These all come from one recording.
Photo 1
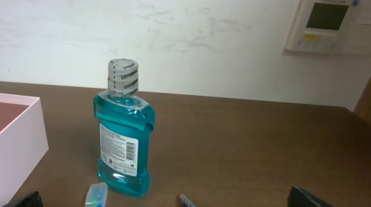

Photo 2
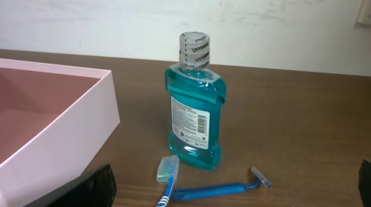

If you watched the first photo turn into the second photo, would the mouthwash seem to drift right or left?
right
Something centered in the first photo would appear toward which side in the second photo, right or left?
right
